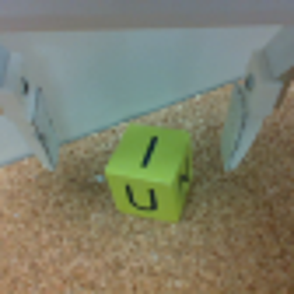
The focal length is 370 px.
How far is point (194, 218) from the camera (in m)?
0.179
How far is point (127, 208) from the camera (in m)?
0.181
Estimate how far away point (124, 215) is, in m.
0.185
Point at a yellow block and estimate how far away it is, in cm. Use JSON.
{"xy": [152, 180], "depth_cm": 15.9}
